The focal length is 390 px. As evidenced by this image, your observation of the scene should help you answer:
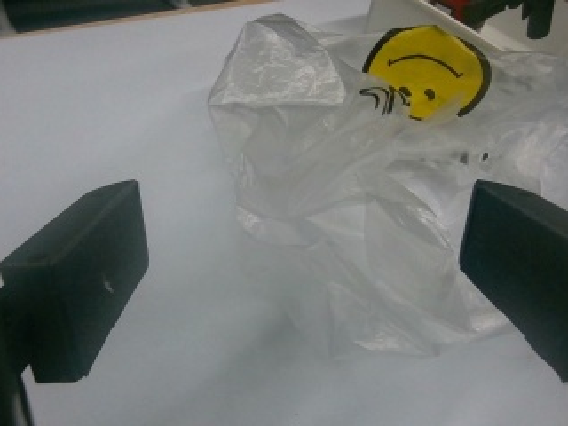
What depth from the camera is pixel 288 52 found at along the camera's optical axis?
204 mm

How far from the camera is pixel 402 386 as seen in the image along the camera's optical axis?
0.22m

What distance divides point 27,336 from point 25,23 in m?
1.89

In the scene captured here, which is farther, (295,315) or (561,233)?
(295,315)

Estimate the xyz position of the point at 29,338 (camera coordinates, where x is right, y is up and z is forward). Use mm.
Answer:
(-43, -21, 63)

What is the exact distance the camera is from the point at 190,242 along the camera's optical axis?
24.7cm

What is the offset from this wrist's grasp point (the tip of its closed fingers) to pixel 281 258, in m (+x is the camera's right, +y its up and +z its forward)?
(-0.005, -0.034, 0.146)

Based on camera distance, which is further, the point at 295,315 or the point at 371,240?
the point at 295,315

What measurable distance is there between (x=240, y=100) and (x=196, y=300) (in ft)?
0.38

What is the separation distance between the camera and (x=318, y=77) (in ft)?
0.66

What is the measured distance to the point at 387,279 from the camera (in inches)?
6.56

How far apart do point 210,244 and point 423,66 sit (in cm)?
22.2

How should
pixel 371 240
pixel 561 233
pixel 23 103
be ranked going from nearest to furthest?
1. pixel 561 233
2. pixel 371 240
3. pixel 23 103

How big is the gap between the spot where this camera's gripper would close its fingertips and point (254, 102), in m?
0.09

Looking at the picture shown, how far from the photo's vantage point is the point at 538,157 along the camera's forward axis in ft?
1.01

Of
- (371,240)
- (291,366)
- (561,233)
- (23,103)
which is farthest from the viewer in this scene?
(23,103)

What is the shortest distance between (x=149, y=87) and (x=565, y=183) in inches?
13.95

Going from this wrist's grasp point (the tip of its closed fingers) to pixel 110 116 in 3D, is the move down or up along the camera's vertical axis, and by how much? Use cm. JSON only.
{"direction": "up", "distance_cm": 7.3}

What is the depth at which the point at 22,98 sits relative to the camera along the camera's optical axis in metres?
0.30

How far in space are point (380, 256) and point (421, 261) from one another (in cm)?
1.9

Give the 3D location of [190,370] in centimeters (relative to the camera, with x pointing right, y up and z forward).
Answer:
(-4.8, -8.1, 19.8)

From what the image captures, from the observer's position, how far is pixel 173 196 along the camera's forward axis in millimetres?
268

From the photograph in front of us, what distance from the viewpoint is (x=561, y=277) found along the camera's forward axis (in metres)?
0.07

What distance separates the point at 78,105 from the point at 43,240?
0.936 feet

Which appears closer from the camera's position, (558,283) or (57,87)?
(558,283)

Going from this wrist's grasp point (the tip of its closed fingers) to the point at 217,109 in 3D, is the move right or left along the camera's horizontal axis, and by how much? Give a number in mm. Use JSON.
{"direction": "left", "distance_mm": 34}

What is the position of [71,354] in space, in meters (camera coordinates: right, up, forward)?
(-0.037, -0.024, 0.066)
